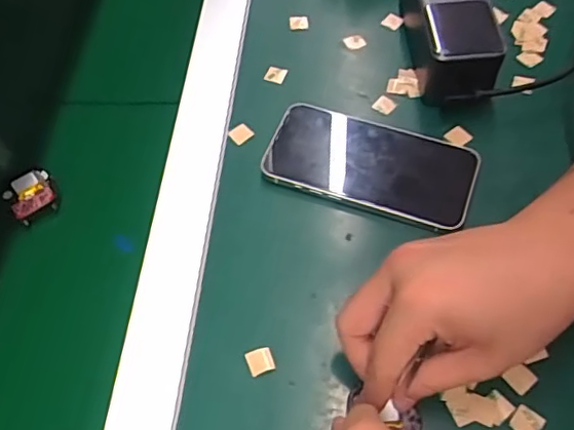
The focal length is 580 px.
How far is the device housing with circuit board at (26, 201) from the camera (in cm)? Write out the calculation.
Edge pixels: (10, 209), (54, 182)
Actual span across the view ≈ 3.7 cm
Span in the image = sqrt((54 - 10)^2 + (209 - 182)^2) = 52 px
Distance from the camera = focal length * actual span / span in the image = 580 * 3.7 / 52 = 41.3 cm
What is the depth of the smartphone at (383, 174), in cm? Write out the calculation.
Edge pixels: (271, 138), (471, 195)
Actual span across the view ≈ 15.0 cm
Span in the image = sqrt((471 - 271)^2 + (195 - 138)^2) = 208 px
Distance from the camera = focal length * actual span / span in the image = 580 * 15.0 / 208 = 41.8 cm
